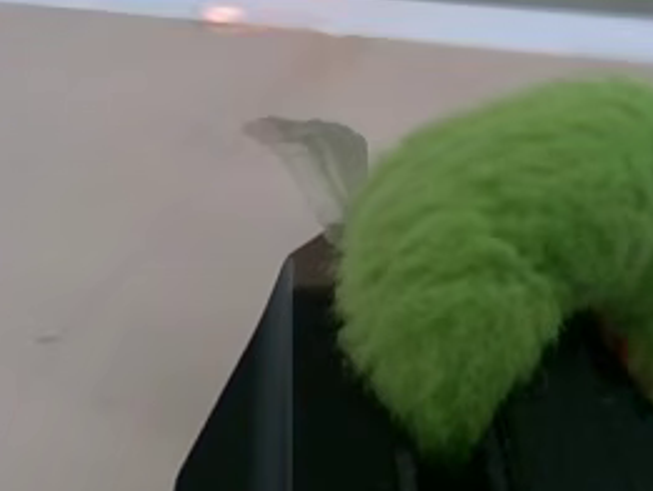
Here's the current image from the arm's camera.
Quick one: depth of the green plush keychain at (559, 249)?
=> About 2.6 in.
What's the depth to the spot at (341, 424)?
=> Roughly 2.5 in from the viewpoint.
Estimate depth: the spot at (188, 479).
=> Around 2.4 in.
How far is the green plush keychain at (559, 249) from the spot at (341, 424)?
=> I get 0.7 in.
How far off is the spot at (434, 226) from whoever took this picture?
=> 2.6 in.
